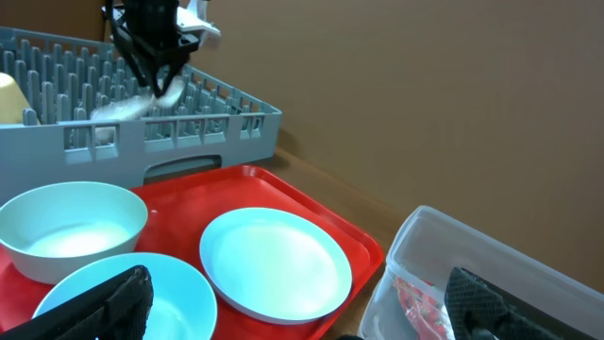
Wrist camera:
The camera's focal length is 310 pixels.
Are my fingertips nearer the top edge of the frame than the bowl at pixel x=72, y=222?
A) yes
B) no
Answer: B) no
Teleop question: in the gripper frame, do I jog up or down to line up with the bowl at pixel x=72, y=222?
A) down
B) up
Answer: A) down
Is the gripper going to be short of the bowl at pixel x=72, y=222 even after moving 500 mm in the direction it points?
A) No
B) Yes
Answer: A) No
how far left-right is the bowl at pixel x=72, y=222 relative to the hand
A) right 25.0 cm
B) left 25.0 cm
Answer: B) left 25.0 cm
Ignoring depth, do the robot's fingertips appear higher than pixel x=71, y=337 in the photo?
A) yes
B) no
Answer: A) yes
